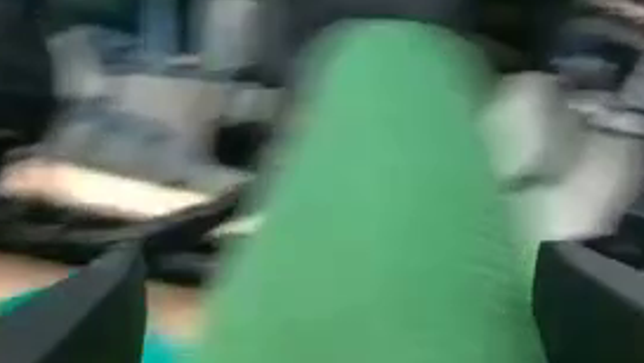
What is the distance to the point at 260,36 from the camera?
0.19 m

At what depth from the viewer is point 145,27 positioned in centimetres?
253.8

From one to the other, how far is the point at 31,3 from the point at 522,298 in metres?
0.47

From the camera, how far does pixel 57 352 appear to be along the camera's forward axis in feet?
0.23

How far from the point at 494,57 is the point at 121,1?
2432 millimetres

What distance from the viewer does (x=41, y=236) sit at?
0.58 meters

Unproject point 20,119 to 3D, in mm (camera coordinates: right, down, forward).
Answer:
(-214, -44, 524)

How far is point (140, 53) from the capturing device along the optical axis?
2.57 metres

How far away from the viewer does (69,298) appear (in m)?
0.08

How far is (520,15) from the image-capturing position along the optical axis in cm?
24.8

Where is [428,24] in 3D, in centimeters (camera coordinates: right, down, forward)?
(2.6, -4.0, 19.4)

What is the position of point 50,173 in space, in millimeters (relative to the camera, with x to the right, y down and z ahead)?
(-248, -8, 682)

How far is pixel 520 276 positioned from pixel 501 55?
0.14m

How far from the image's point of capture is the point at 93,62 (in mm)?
2565

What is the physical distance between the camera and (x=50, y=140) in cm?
55.5
